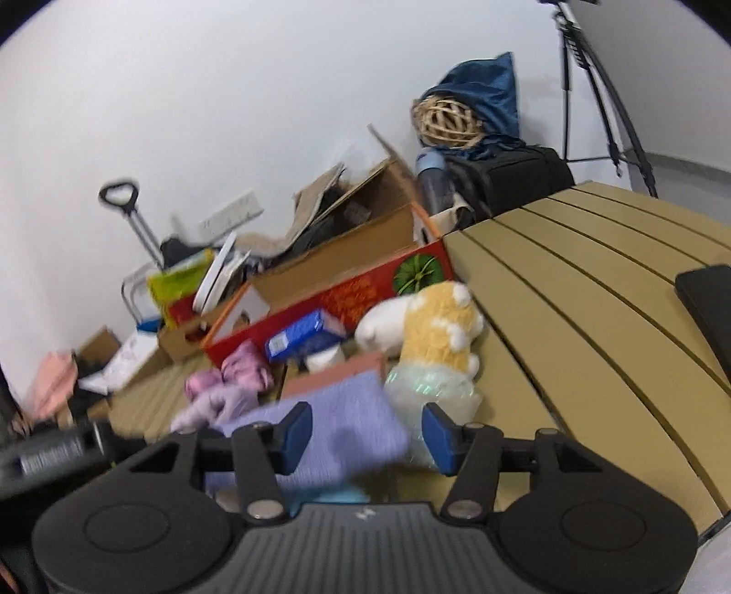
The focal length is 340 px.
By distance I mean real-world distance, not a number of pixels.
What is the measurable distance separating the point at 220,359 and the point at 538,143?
118.7cm

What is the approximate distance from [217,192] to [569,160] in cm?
127.4

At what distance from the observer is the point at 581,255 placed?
1.057 feet

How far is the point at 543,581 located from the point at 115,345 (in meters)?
1.768

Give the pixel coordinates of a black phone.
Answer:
(707,297)

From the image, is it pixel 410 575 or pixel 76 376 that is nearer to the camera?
pixel 410 575

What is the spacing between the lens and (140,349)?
980 millimetres

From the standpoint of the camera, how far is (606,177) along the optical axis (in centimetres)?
98.0

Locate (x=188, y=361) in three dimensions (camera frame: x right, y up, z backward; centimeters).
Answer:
(-36.6, -6.3, -63.2)

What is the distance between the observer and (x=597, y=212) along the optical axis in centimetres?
38.4

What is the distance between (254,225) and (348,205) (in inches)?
20.83

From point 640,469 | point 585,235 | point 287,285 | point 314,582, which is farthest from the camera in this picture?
point 287,285

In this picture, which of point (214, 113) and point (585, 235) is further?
point (214, 113)

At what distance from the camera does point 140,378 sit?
2.570 feet

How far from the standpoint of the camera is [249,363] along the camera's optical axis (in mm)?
370

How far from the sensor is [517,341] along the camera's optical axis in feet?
0.879

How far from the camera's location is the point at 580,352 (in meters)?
0.223

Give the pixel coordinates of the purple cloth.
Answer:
[329, 425]

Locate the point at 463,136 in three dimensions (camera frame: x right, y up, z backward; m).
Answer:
(0.267, 0.538, -0.807)

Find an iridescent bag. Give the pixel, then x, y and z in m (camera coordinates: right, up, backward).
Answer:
[429, 389], at (0.037, -0.034, -0.194)
